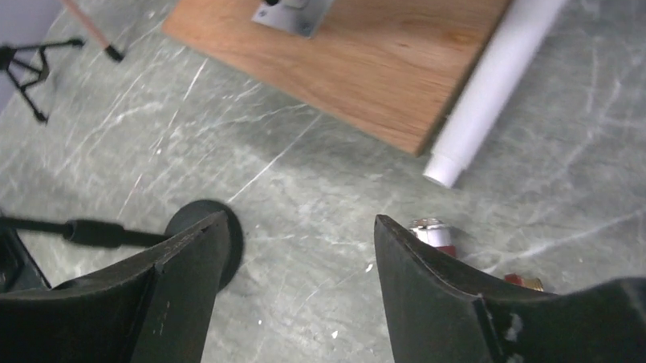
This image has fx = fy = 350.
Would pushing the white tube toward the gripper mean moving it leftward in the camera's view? yes
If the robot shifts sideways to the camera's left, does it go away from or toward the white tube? away from
